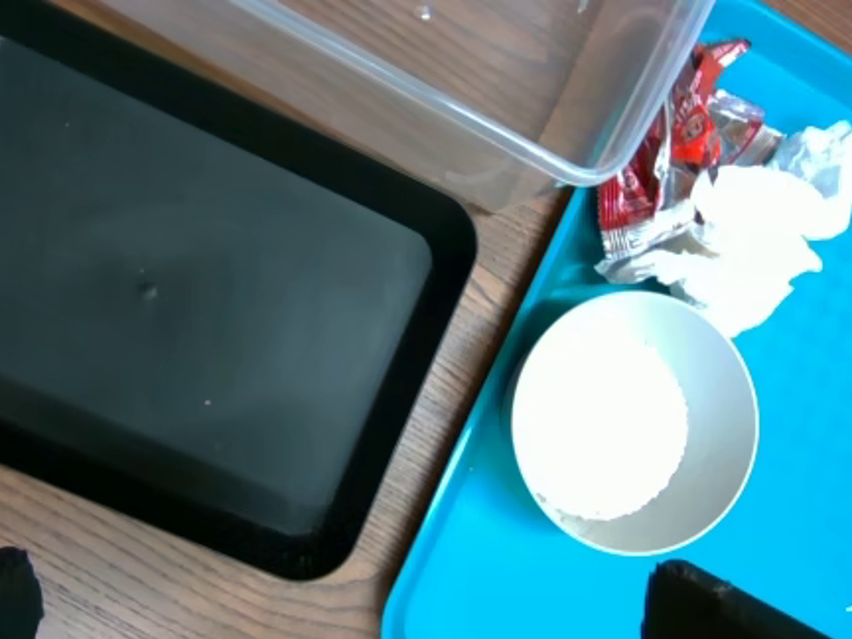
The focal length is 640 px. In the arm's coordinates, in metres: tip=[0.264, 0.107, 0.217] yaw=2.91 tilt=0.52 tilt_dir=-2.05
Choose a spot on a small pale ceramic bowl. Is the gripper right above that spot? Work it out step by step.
Small pale ceramic bowl: pixel (628, 318)
Going straight down, the gripper lands at: (277, 446)
Gap right in the image ≈ 0.170 m
Gap up in the image ≈ 0.066 m
Image right, in the arm's axes = (cos(yaw), sin(yaw)) = (cos(2.91), sin(2.91)) = (-0.973, 0.230)
Image up, in the arm's axes = (-sin(yaw), cos(yaw)) = (-0.230, -0.973)
Move = gap right × image right + gap up × image up = 0.170 × (-0.973, 0.230) + 0.066 × (-0.230, -0.973) = (-0.181, -0.025) m
Target = tip + move = (0.264, 0.107) + (-0.181, -0.025) = (0.083, 0.082) m
Distance to move = √((-0.181)² + (-0.025)²) = 0.183 m
Lined up (within 0.02 m)? 0.183 ≥ 0.02, so no
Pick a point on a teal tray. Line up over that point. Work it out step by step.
Teal tray: pixel (843, 539)
Going straight down, the gripper lands at: (277, 446)
Gap right in the image ≈ 0.313 m
Gap up in the image ≈ -0.051 m
Image right, in the arm's axes = (cos(yaw), sin(yaw)) = (cos(2.91), sin(2.91)) = (-0.973, 0.230)
Image up, in the arm's axes = (-sin(yaw), cos(yaw)) = (-0.230, -0.973)
Move = gap right × image right + gap up × image up = 0.313 × (-0.973, 0.230) + (-0.051) × (-0.230, -0.973) = (-0.293, 0.122) m
Target = tip + move = (0.264, 0.107) + (-0.293, 0.122) = (-0.029, 0.229) m
Distance to move = √((-0.293)² + 0.122²) = 0.317 m
Lined up before moving (within 0.02 m)? 0.317 ≥ 0.02, so no
